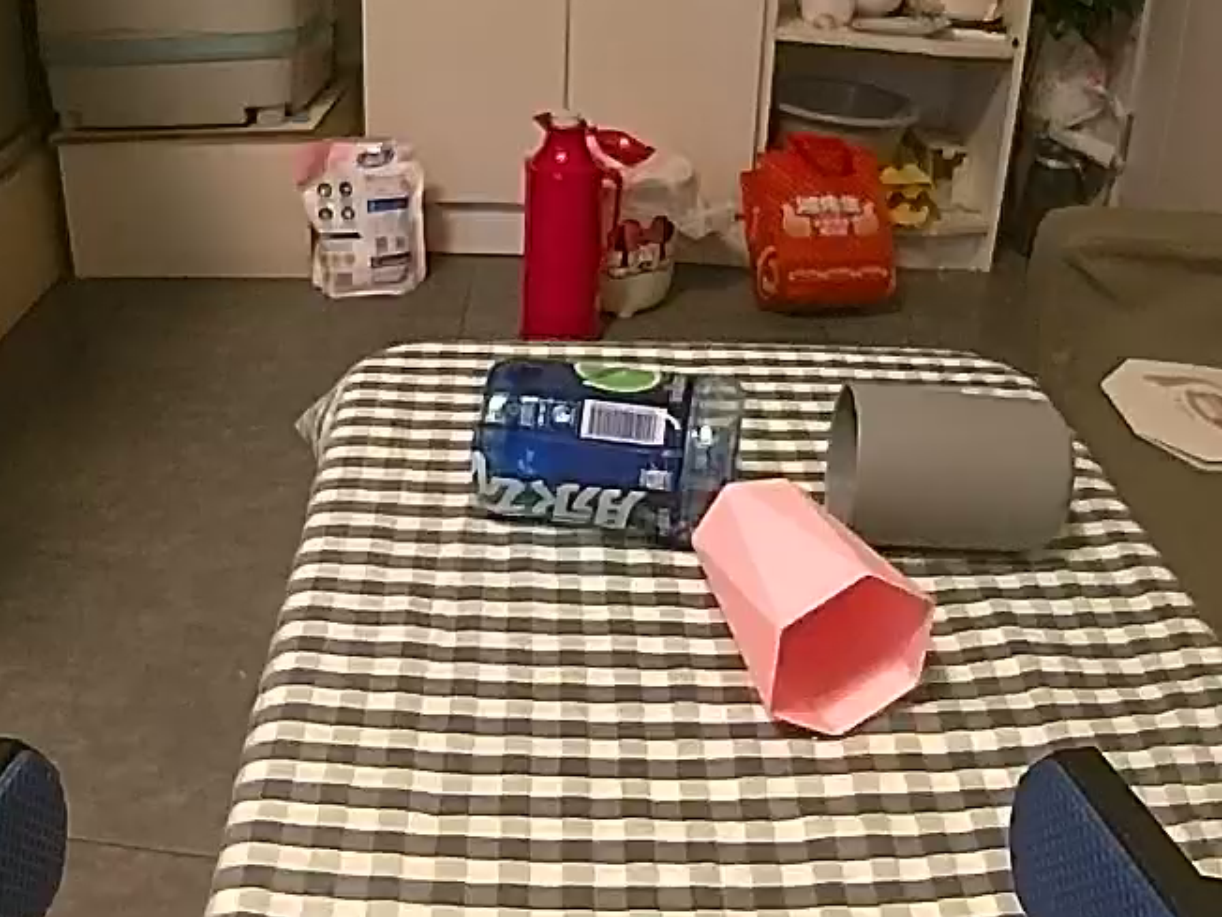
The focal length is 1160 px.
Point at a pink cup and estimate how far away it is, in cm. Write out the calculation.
Position in the image: (833, 634)
Opposite edges: (748, 672), (860, 540)
Size in pixels = √((860 − 748)² + (672 − 540)²) = 173 px
Physical size ≈ 6.1 cm
Distance = focal length × physical size / size in pixels = 1160 × 6.1 / 173 = 40.9 cm
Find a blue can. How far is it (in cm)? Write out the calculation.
Position in the image: (613, 449)
Opposite edges: (479, 428), (734, 467)
Size in pixels = √((734 − 479)² + (467 − 428)²) = 258 px
Physical size ≈ 10.8 cm
Distance = focal length × physical size / size in pixels = 1160 × 10.8 / 258 = 48.6 cm
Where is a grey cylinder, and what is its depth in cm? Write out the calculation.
Position in the image: (926, 466)
Opposite edges: (944, 548), (954, 389)
Size in pixels = √((954 − 944)² + (548 − 389)²) = 159 px
Physical size ≈ 6.8 cm
Distance = focal length × physical size / size in pixels = 1160 × 6.8 / 159 = 49.6 cm
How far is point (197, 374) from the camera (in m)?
1.70
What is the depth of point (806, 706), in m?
0.40
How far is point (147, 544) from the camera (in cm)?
133.0
